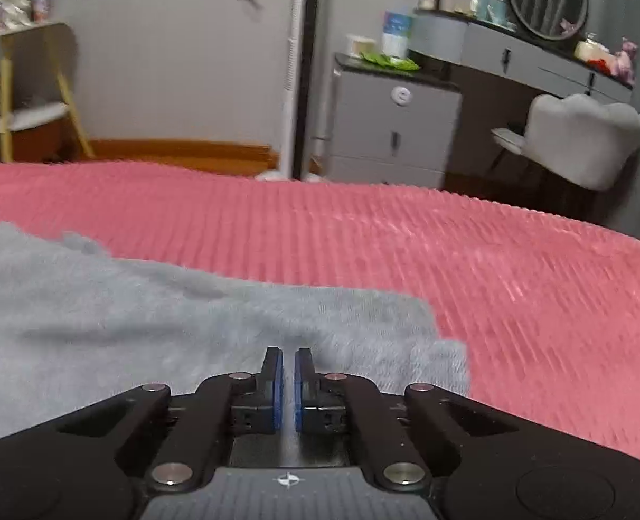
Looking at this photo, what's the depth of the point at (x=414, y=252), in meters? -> 0.348 m
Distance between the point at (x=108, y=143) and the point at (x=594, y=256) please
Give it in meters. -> 1.999 m
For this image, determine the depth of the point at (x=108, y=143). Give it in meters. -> 1.707 m
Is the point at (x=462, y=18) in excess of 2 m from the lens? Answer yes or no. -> no
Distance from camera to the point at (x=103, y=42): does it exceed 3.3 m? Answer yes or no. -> no
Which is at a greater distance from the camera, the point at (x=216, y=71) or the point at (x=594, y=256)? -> the point at (x=216, y=71)
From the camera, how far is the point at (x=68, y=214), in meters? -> 0.335 m
